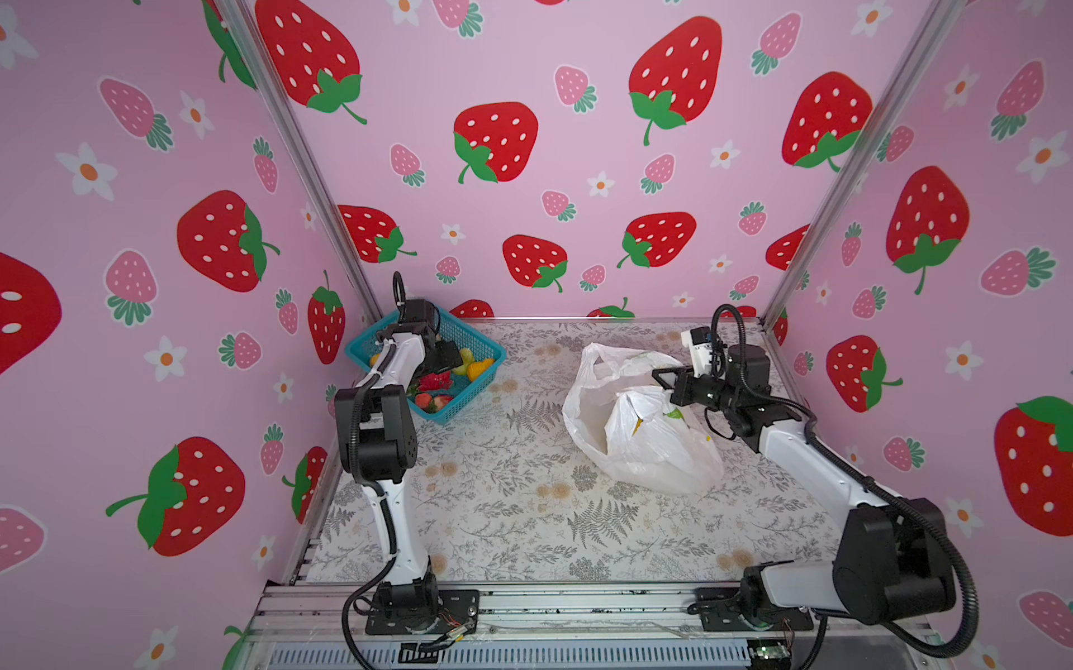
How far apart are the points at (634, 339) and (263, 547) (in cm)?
99.1
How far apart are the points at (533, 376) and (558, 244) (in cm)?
35.9
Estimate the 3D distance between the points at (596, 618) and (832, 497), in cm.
47.9
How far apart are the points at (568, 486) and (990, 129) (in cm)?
95.0
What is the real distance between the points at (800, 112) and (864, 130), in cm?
15.0
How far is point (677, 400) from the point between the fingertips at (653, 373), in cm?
10.7
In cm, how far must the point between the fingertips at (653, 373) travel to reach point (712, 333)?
15.8
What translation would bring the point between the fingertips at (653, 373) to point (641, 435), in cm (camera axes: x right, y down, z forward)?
-5.1, 10.7, -12.3
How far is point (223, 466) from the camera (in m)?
0.680
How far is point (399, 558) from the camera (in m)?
0.628
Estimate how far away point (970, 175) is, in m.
0.704
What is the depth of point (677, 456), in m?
0.774
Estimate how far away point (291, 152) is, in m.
0.853
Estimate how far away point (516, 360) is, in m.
1.150
